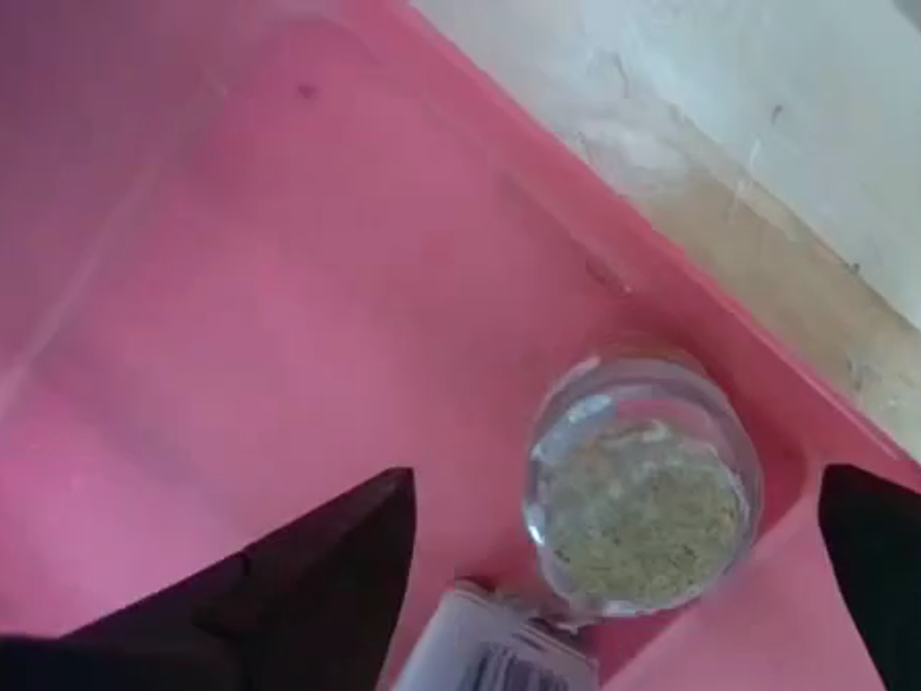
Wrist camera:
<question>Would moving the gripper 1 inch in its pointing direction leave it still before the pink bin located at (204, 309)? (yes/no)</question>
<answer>Yes</answer>
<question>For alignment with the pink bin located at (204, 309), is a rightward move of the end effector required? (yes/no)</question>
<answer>No</answer>
